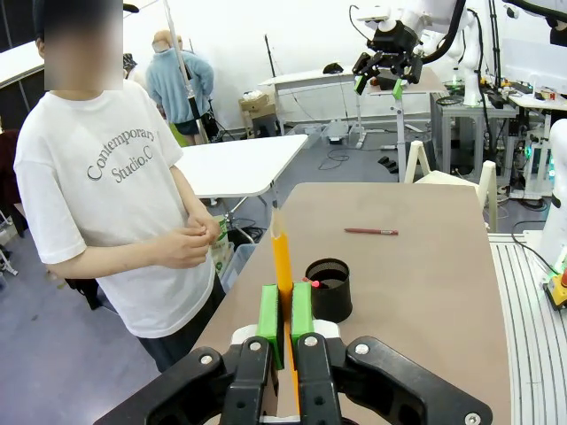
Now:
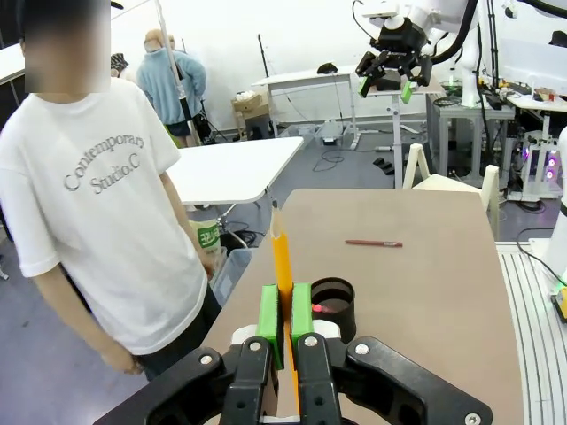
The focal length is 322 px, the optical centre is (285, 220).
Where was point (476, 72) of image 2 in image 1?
[477, 71]
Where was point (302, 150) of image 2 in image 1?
[308, 148]
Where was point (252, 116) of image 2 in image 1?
[260, 115]
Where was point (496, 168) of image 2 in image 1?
[493, 164]
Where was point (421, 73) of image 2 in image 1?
[411, 71]
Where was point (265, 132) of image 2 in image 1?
[272, 131]
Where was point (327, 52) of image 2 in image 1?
[331, 53]
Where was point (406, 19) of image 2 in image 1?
[398, 21]
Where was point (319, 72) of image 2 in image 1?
[325, 72]
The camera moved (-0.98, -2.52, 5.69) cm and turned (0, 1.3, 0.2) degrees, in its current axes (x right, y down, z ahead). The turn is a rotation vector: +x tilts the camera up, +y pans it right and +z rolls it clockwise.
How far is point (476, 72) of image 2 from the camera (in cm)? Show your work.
In image 1: (477, 71)
Lens distortion: too large to triangulate
Depth ≈ 180.5 cm
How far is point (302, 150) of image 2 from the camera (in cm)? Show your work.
In image 1: (308, 148)
Lens distortion: small
Corrected for the turn = (308, 148) rotated by (0, -1.3, -0.2) degrees = (300, 148)
Disparity in x = 300 − 302 = -2 px, too small to triangulate
Depth ≈ 375.4 cm
